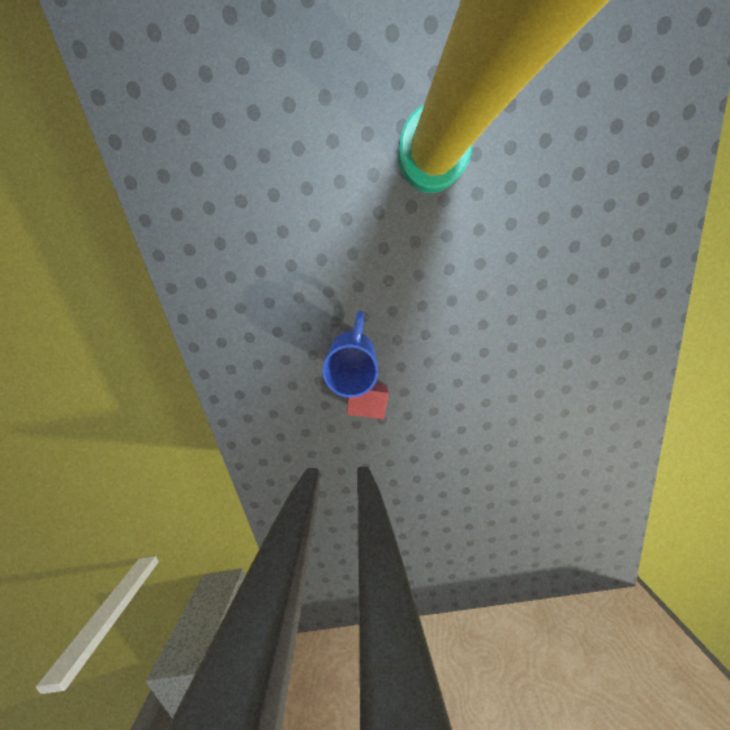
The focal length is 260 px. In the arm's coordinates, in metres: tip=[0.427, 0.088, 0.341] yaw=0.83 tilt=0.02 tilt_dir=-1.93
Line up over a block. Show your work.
Block: at (369, 403)
Where the gripper would land: (352, 348)
Gap right in the picture: about 0.025 m
Gap up in the picture: about -0.080 m
Picture right, in the arm's axes = (cos(yaw), sin(yaw)) = (cos(0.83), sin(0.83)) = (0.675, 0.738)
Picture up, in the arm's axes = (-sin(yaw), cos(yaw)) = (-0.738, 0.675)
Move = gap right * picture right + gap up * picture up = 0.025 * (0.675, 0.738) + (-0.080) * (-0.738, 0.675) = (0.076, -0.036) m
Goal = tip + move = (0.427, 0.088) + (0.076, -0.036) = (0.503, 0.052) m
Length of the move = sqrt(0.076^2 + (-0.036)^2) = 0.084 m
Lined up already (within 0.02 m)? 0.084 >= 0.02, so no
